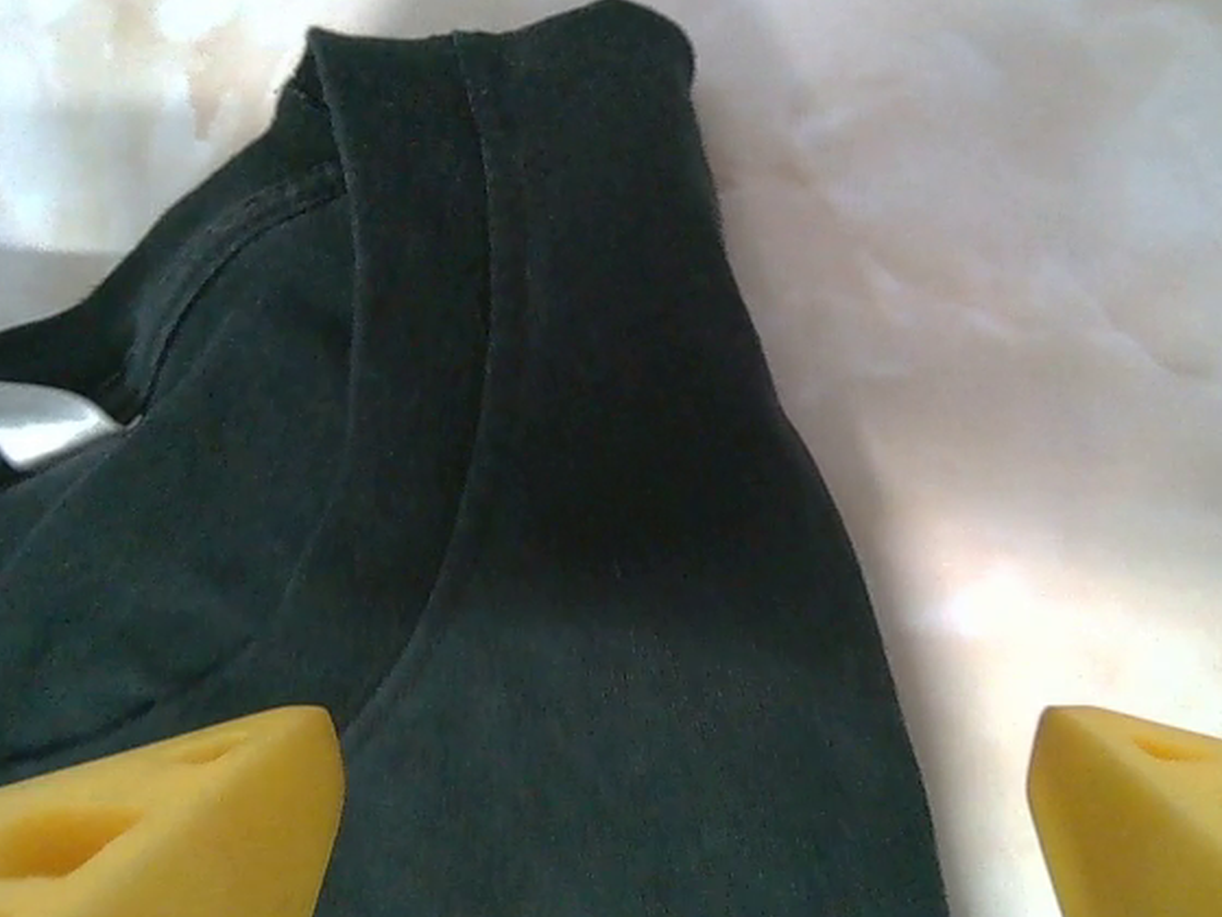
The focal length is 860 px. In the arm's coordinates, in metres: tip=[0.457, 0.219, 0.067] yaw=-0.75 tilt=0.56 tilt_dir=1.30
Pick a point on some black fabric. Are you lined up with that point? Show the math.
Black fabric: pixel (459, 481)
Spot straight below the gripper: (754, 670)
Gap right in the picture ≈ -0.045 m
Gap up in the picture ≈ 0.029 m
Picture right, in the arm's axes = (cos(yaw), sin(yaw)) = (cos(-0.75), sin(-0.75)) = (0.732, -0.682)
Picture up, in the arm's axes = (-sin(yaw), cos(yaw)) = (0.682, 0.732)
Move = gap right · picture right + gap up · picture up = -0.045 · (0.732, -0.682) + 0.029 · (0.682, 0.732) = (-0.013, 0.052) m
Goal = tip + move = (0.457, 0.219) + (-0.013, 0.052) = (0.444, 0.271) m
Length of the move = √((-0.013)² + 0.052²) = 0.054 m
Lined up (within 0.02 m)? 0.054 ≥ 0.02, so no
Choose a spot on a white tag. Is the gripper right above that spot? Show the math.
White tag: pixel (33, 422)
Spot straight below the gripper: (754, 670)
Gap right in the picture ≈ -0.127 m
Gap up in the picture ≈ 0.040 m
Picture right, in the arm's axes = (cos(yaw), sin(yaw)) = (cos(-0.75), sin(-0.75)) = (0.732, -0.682)
Picture up, in the arm's axes = (-sin(yaw), cos(yaw)) = (0.682, 0.732)
Move = gap right · picture right + gap up · picture up = -0.127 · (0.732, -0.682) + 0.040 · (0.682, 0.732) = (-0.066, 0.116) m
Goal = tip + move = (0.457, 0.219) + (-0.066, 0.116) = (0.391, 0.335) m
Length of the move = √((-0.066)² + 0.116²) = 0.133 m
Lined up (within 0.02 m)? 0.133 ≥ 0.02, so no
